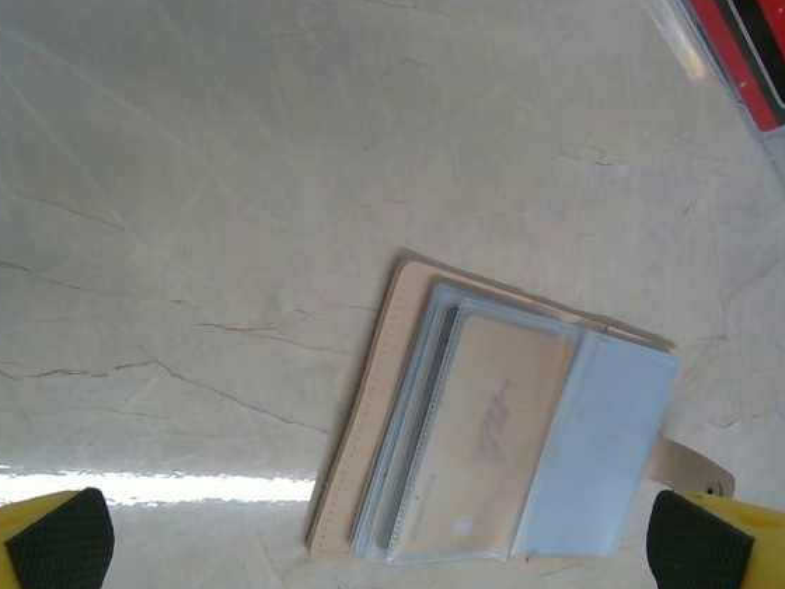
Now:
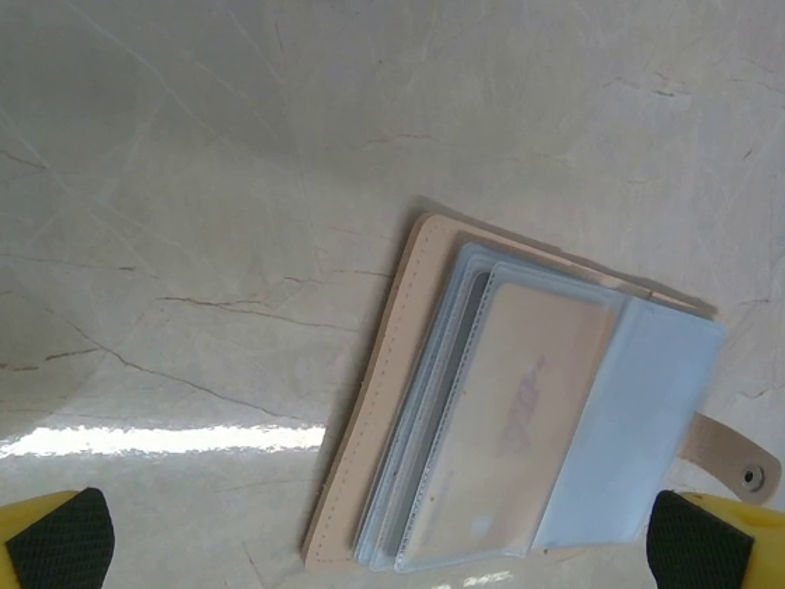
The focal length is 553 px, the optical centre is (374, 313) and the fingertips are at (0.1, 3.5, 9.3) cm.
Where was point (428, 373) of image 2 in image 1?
[410, 389]
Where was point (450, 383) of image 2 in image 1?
[429, 397]
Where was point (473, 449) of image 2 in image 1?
[451, 456]
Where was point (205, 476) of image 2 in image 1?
[229, 471]
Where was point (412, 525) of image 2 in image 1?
[401, 520]
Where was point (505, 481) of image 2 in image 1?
[482, 487]
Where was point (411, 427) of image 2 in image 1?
[397, 434]
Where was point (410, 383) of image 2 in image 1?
[395, 398]
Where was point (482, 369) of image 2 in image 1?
[456, 387]
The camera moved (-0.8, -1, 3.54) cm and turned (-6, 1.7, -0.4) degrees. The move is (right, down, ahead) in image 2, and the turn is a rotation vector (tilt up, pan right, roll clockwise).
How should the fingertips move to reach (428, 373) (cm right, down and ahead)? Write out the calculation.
Same point in image 1: (410, 389)
Lens distortion: small
With the camera's turn undone = (410, 389) rotated by (6, -1.7, 0.4) degrees = (393, 331)
Shift in y = 331 − 373 = -42 px
Pixels from centre = 331 − 313 = 18 px
Depth = (focal length × move down − pixels from centre × move ahead) / shift = (553 × (-1) − 18 × 3.54) / (-42) = (-553 − 63.72) / (-42) = -616.72 / (-42) = 14.7 cm
Right of the camera = (x − centre x) × depth / focal length = (428 − 374) × 14.7 / 553 = 1.4 cm
Down from the camera = (y − centre y) × depth / focal length = (373 − 313) × 14.7 / 553 = 1.6 cm
From the fingertips = (right, down, depth) − fingertips = (1.4, 1.6, 14.7) − (0.1, 3.5, 9.3) = (1.3, -1.9, 5.4) cm
Is that point where the fingertips would close? no
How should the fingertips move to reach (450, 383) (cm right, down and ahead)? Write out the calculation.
Same point in image 1: (429, 397)
Lens distortion: small
With the camera's turn undone = (429, 397) rotated by (6, -1.7, 0.4) degrees = (412, 339)
Shift in y = 339 − 383 = -44 px
Pixels from centre = 339 − 313 = 26 px
Depth = (focal length × move down − pixels from centre × move ahead) / shift = (553 × (-1) − 26 × 3.54) / (-44) = (-553 − 92.04) / (-44) = -645.04 / (-44) = 14.7 cm
Right of the camera = (x − centre x) × depth / focal length = (450 − 374) × 14.7 / 553 = 2.0 cm
Down from the camera = (y − centre y) × depth / focal length = (383 − 313) × 14.7 / 553 = 1.9 cm
From the fingertips = (right, down, depth) − fingertips = (2.0, 1.9, 14.7) − (0.1, 3.5, 9.3) = (1.9, -1.6, 5.4) cm
Is that point where the fingertips would close? no
